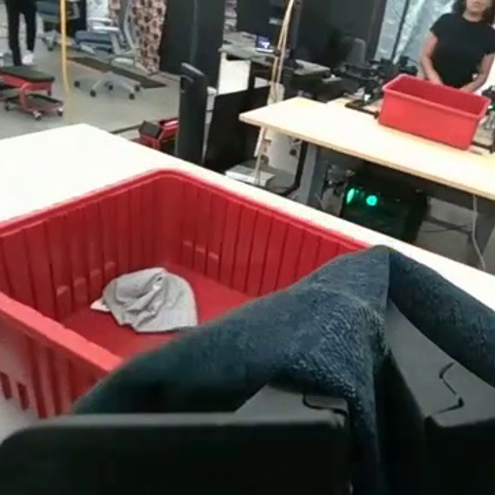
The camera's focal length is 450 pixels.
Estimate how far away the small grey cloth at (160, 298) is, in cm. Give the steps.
Actual span ≈ 14.3 cm
Opposite edges: (109, 309), (193, 292)
Span in pixels = √((193 − 109)² + (309 − 292)²) = 86 px
Distance = focal length × actual span / span in pixels = 450 × 14.3 / 86 = 74.8 cm
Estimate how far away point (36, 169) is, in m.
1.163
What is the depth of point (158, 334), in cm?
74.3
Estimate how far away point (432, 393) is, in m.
0.064
